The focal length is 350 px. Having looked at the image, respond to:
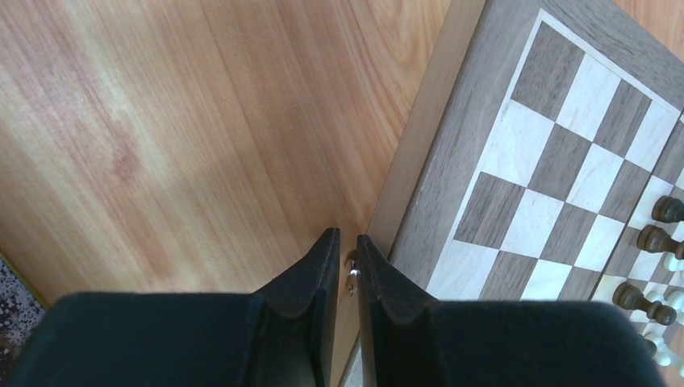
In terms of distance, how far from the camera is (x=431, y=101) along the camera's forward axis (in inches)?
5.50

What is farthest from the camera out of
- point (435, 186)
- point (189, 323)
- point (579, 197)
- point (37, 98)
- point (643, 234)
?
point (643, 234)

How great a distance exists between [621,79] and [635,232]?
0.302 feet

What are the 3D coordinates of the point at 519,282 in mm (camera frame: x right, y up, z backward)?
(85, -42, -171)

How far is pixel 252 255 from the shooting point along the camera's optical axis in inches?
5.56

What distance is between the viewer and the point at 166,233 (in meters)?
0.13

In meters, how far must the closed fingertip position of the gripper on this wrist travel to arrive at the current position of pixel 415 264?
0.03

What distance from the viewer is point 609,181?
173mm

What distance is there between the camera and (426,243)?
0.475ft

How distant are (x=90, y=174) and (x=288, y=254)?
2.96 inches

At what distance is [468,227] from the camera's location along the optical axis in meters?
0.15

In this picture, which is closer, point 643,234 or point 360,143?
point 360,143

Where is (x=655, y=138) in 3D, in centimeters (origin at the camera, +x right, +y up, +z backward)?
(15.7, 3.0, -17.6)

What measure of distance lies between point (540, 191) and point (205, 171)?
14.2 cm

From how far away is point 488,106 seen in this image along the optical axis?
0.13 meters

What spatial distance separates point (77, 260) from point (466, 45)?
156mm

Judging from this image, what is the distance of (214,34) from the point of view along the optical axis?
4.44 inches

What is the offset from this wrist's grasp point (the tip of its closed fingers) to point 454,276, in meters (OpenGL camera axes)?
(0.048, -0.017, -0.006)

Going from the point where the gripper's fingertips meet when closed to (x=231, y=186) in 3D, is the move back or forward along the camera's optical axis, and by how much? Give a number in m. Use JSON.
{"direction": "back", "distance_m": 0.020}

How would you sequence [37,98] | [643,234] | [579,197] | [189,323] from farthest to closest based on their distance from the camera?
[643,234]
[579,197]
[37,98]
[189,323]

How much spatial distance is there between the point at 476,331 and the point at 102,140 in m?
0.12

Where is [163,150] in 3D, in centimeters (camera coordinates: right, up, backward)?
(-6.2, 1.6, -11.7)

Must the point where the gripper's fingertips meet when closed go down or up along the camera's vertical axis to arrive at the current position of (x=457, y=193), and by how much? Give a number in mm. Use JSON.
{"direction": "up", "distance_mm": 20}

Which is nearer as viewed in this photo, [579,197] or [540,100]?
[540,100]

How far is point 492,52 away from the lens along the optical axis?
0.13m

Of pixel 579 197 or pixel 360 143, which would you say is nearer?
pixel 360 143

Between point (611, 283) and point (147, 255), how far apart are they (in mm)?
239
